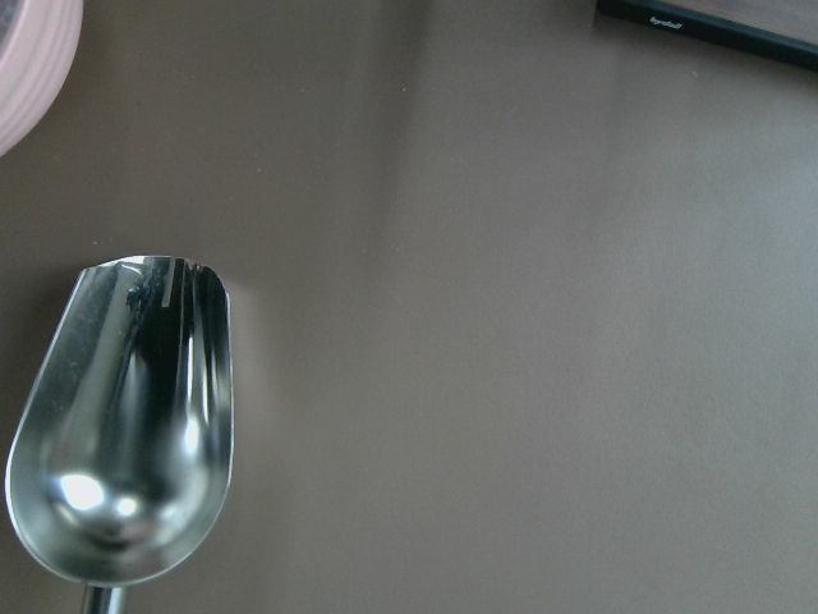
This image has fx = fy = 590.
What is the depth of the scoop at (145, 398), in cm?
25.6
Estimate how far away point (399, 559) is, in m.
0.307
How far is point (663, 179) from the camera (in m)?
0.302
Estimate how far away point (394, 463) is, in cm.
30.5
